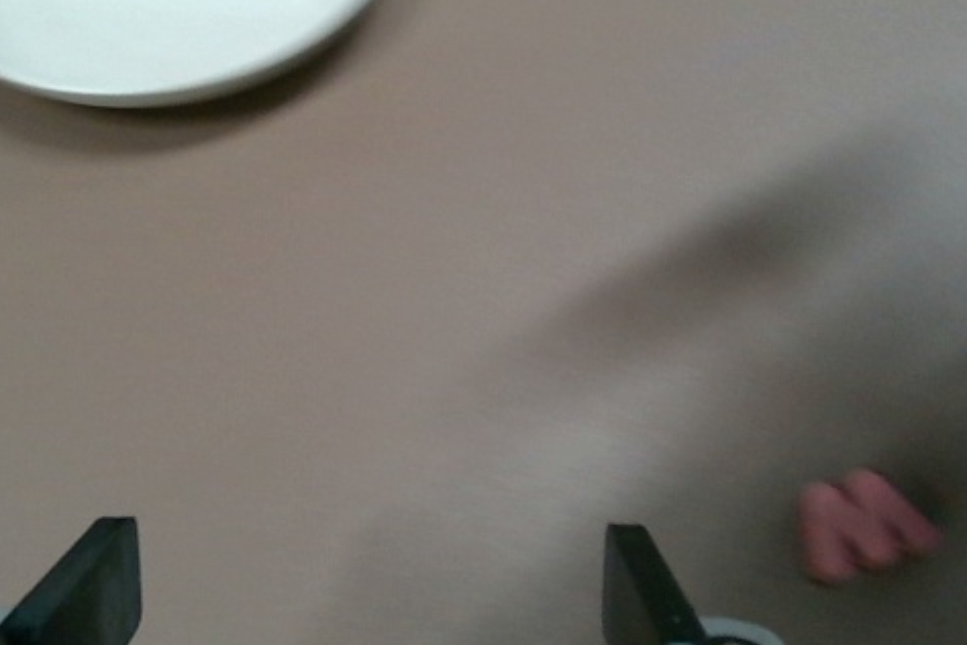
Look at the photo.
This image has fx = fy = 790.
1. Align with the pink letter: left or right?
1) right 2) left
1)
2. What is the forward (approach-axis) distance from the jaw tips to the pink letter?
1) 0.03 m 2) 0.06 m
2)
